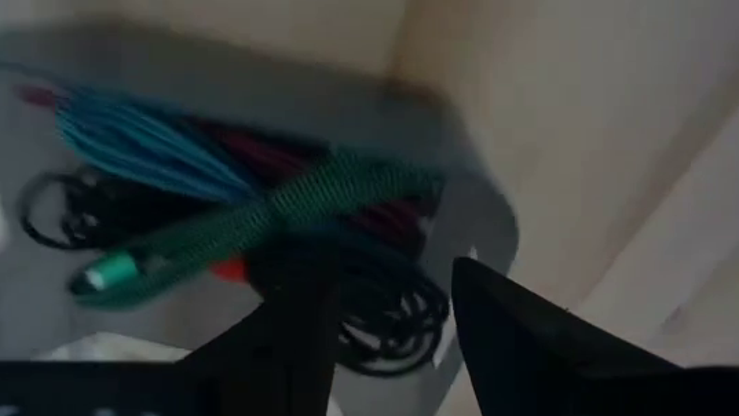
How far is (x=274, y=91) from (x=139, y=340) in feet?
0.731

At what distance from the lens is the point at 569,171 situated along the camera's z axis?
20.2 cm

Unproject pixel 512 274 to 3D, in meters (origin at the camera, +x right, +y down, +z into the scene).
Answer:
(0.076, 0.035, 0.239)

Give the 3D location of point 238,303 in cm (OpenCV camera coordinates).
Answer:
(-8.0, 5.8, 27.2)

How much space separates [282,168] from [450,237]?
3.52 inches

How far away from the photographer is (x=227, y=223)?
0.170 metres

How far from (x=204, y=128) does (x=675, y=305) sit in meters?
0.250

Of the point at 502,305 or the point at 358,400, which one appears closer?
the point at 502,305

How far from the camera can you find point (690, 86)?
0.576 feet

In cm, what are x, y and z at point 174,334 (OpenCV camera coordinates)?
(-13.1, 8.4, 29.6)

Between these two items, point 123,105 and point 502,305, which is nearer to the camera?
point 502,305

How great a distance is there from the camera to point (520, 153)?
0.200 m

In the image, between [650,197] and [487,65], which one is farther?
[650,197]

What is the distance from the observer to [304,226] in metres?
0.175

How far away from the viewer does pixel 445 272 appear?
0.226m

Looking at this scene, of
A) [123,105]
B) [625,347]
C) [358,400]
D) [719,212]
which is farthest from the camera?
[358,400]

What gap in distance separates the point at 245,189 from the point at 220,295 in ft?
0.398

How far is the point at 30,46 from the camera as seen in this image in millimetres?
182

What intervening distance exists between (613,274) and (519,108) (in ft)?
0.353

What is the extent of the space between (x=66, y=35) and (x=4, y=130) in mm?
62

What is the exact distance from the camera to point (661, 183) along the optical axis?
0.656 feet

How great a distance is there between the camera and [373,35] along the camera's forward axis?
0.178 m

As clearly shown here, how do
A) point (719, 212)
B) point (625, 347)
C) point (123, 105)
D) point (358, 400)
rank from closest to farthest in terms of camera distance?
1. point (625, 347)
2. point (123, 105)
3. point (719, 212)
4. point (358, 400)
